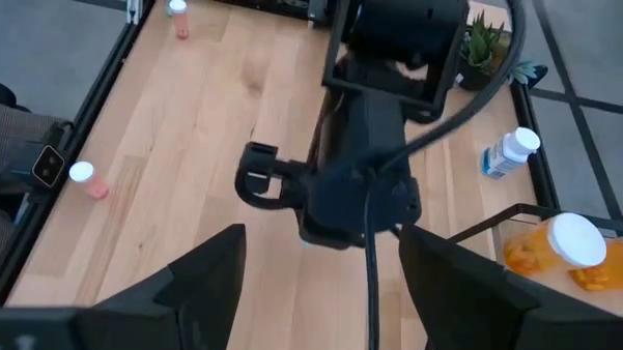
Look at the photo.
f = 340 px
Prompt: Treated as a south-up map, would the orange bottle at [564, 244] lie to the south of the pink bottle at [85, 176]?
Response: no

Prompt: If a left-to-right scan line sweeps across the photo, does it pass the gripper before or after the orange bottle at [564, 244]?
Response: before

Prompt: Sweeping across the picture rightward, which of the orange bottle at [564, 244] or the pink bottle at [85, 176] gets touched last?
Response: the orange bottle

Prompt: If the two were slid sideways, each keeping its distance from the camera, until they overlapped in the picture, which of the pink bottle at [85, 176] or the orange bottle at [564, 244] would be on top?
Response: the orange bottle

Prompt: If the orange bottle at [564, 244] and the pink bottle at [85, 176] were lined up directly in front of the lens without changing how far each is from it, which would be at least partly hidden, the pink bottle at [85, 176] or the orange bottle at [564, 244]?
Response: the pink bottle

